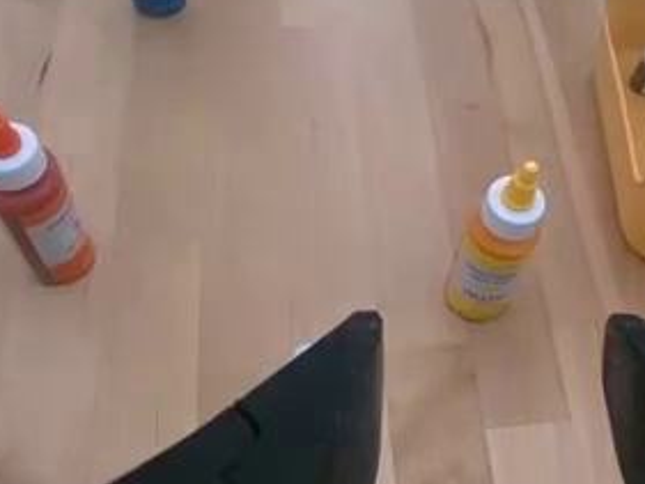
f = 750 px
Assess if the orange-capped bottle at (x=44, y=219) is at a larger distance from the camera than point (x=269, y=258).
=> nope
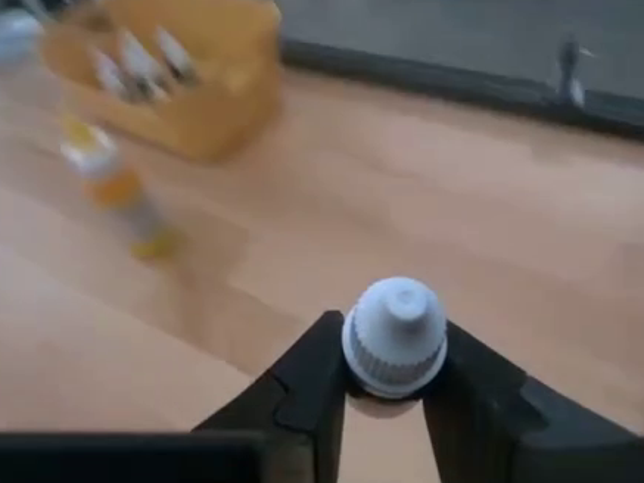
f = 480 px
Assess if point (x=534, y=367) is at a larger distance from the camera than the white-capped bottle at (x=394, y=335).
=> yep
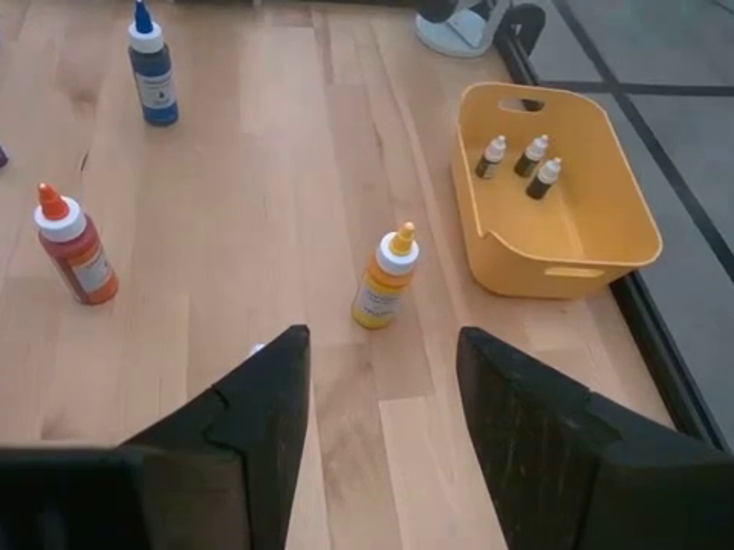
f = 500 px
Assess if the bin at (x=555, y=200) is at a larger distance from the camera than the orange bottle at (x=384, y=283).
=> yep
